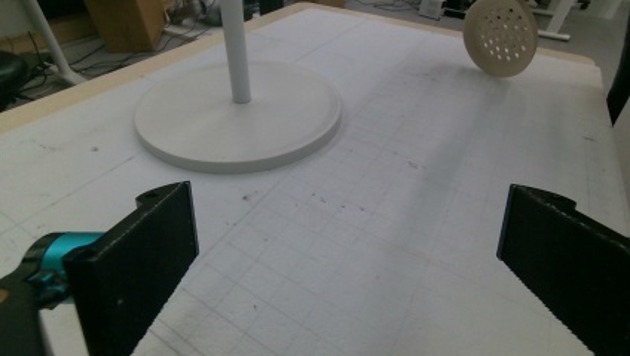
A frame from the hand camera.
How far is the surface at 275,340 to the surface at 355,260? approx. 0.070 m
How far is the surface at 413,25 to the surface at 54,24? approx. 2.395 m
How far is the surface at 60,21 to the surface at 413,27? approx. 2.406 m
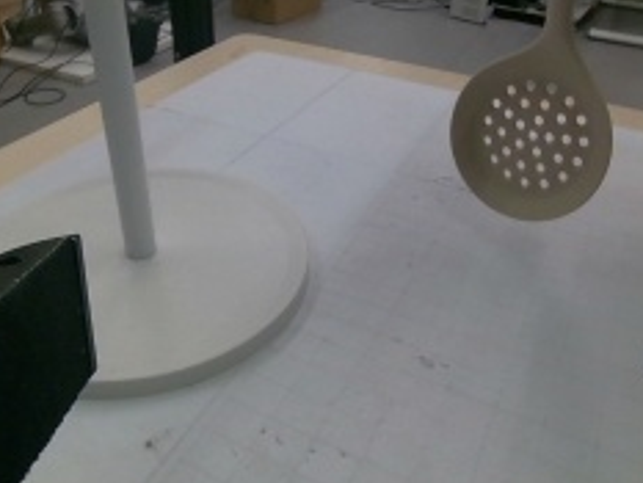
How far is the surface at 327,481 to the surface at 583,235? approx. 0.269 m
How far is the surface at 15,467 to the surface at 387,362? approx. 0.262 m
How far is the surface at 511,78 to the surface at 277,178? approx. 0.193 m
